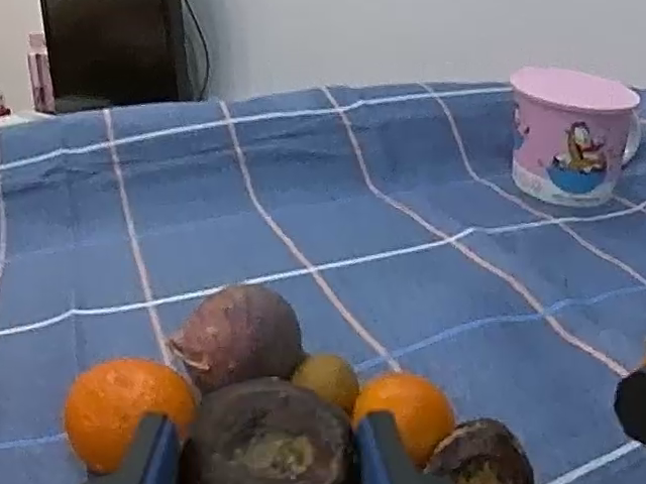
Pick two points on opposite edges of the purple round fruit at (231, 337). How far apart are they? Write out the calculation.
Real size ~ 5.0 cm
Edge pixels: (170, 349), (300, 325)
Size in pixels = sqrt((300 - 170)**2 + (349 - 325)**2) = 132 px
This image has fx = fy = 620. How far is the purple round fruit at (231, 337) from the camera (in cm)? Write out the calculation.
Distance from the camera = focal length * real size / size in pixels = 620 * 5.0 / 132 = 23.5 cm
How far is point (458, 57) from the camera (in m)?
1.181
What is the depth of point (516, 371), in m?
0.241
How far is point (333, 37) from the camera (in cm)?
139.2
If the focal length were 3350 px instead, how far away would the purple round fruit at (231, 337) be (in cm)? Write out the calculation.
Distance from the camera = focal length * real size / size in pixels = 3350 * 5.0 / 132 = 126.9 cm
